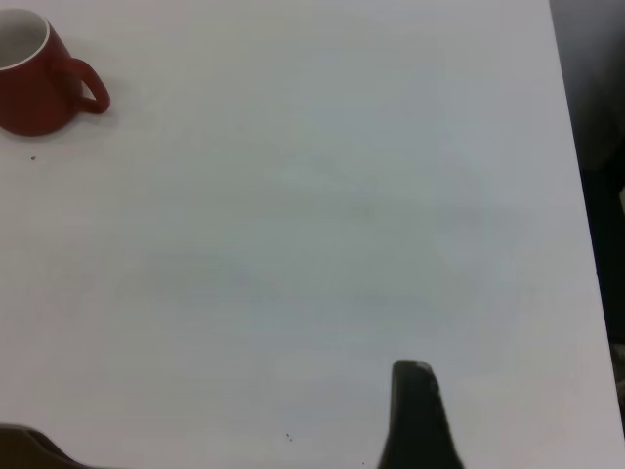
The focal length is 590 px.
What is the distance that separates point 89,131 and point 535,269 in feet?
1.432

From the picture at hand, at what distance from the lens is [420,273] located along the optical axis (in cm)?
51.5

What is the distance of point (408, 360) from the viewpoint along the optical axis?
0.477m

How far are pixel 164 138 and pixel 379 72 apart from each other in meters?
0.233

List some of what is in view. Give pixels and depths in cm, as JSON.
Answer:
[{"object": "red cup", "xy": [39, 88], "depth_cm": 52.2}]

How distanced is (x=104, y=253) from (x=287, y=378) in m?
0.196

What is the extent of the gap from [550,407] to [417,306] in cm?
12.5

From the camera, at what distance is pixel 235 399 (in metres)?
0.461

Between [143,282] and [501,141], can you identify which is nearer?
[143,282]

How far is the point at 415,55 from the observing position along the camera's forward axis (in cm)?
64.1

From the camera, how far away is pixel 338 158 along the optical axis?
1.882 feet

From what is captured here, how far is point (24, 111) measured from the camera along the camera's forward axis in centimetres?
53.8

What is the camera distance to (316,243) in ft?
1.732

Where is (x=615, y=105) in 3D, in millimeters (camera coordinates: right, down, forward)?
(569, -249, 1107)

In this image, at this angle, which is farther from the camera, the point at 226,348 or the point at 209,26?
the point at 209,26

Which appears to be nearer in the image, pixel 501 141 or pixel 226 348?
pixel 226 348

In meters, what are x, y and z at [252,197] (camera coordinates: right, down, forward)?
(-0.051, -0.039, 0.551)

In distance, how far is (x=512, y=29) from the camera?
66.1cm
